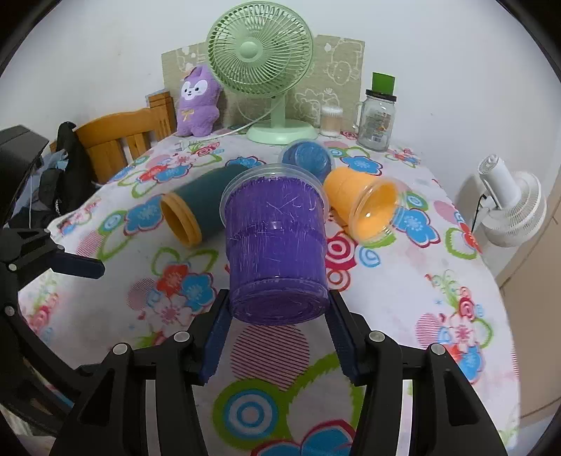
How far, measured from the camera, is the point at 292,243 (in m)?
0.103

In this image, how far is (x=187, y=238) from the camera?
224 mm

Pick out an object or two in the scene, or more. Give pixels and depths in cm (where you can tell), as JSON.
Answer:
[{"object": "blue cup", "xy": [309, 158], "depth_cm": 27.3}, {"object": "white fan", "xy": [508, 203]}, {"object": "purple cup", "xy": [277, 246], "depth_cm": 10.2}, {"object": "green fan", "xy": [261, 63], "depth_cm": 28.9}, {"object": "purple plush toy", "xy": [198, 102], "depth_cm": 45.4}, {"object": "glass jar mug", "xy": [377, 119]}]

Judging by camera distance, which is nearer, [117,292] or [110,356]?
[110,356]

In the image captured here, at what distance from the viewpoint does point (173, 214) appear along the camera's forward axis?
0.752 feet

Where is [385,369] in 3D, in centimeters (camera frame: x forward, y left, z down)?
(5.6, -3.5, 4.3)

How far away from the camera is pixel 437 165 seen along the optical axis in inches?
21.17

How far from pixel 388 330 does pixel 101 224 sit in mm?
401

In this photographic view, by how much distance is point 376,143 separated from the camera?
0.419m

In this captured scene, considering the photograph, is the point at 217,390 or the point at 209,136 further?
the point at 209,136

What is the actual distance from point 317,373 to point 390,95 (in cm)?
50.2

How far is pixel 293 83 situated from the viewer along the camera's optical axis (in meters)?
0.331

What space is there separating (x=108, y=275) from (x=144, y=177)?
24.6cm

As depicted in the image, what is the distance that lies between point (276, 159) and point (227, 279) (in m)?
0.264

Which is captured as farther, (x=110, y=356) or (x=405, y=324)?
(x=405, y=324)

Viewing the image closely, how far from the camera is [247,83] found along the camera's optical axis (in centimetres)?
33.2

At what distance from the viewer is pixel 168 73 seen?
0.465 metres

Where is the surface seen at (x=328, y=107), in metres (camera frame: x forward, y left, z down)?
(0.455, -0.123, -0.328)
